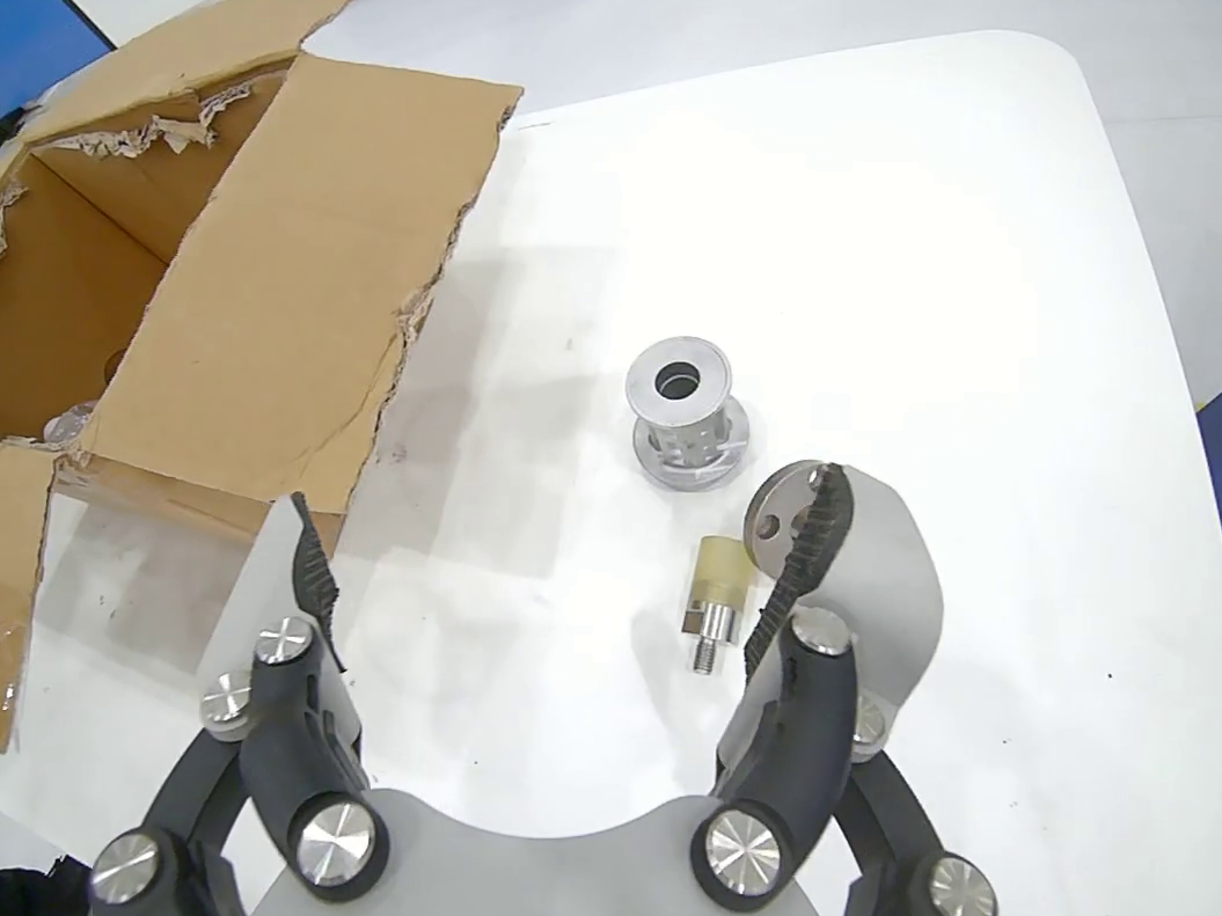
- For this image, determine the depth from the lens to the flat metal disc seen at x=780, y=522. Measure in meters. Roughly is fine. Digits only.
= 0.24
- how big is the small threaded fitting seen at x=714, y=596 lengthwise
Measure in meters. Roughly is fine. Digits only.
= 0.06
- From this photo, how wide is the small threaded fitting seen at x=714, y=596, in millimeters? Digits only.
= 25
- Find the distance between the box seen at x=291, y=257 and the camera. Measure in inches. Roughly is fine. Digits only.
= 10
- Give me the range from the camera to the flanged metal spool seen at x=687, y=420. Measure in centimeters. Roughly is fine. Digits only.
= 24
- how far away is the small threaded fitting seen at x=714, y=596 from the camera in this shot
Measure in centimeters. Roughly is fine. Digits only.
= 24
